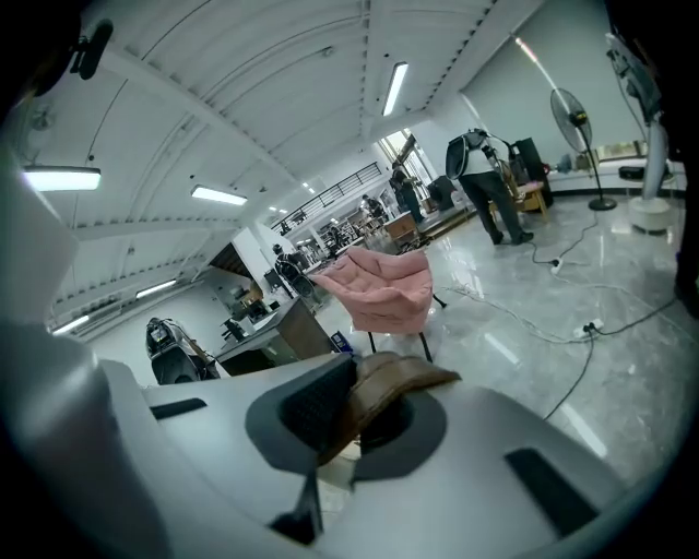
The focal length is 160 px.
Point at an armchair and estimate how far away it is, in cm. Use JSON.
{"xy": [387, 288], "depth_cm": 88.3}
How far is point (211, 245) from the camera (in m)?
3.695
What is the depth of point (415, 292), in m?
1.057
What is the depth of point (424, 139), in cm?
359.2
